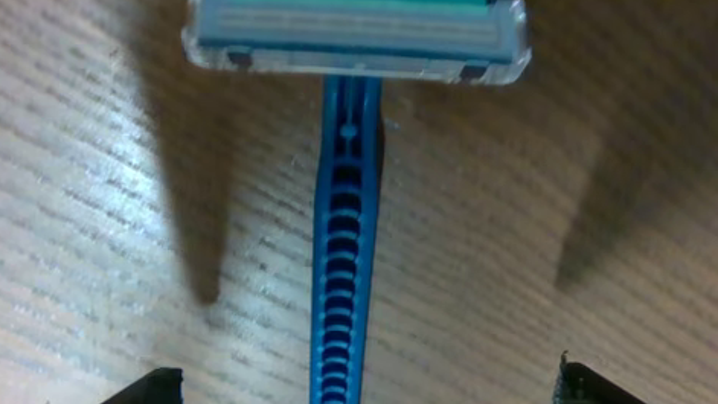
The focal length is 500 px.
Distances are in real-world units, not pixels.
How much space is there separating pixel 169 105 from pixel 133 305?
0.05 metres

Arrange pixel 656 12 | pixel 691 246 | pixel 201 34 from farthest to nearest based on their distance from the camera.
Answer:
pixel 691 246
pixel 656 12
pixel 201 34

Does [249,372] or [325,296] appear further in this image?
[249,372]

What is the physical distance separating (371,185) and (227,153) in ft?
0.09

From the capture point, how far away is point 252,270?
0.337ft

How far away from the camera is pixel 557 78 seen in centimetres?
8.6

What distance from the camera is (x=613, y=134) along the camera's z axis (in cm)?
9.2

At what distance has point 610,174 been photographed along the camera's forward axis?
0.314 ft

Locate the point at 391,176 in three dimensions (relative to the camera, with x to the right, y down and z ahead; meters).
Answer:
(0.006, -0.005, 0.094)

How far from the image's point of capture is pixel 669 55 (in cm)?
8.5

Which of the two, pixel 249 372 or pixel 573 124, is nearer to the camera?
pixel 573 124

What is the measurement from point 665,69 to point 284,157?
0.226 ft

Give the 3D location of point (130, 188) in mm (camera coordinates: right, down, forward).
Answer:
(-43, -3, 92)

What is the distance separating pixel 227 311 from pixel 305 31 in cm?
6.8

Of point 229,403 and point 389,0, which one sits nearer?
point 389,0

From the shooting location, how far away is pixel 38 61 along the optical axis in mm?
81

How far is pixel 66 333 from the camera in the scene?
10.9 cm

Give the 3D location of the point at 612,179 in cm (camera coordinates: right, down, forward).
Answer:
(4.9, -0.4, 9.6)

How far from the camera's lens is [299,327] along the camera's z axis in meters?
0.11

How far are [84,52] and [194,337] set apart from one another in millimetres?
63

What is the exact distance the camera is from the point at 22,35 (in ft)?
0.26

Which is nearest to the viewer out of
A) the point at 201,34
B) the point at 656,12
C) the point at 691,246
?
the point at 201,34
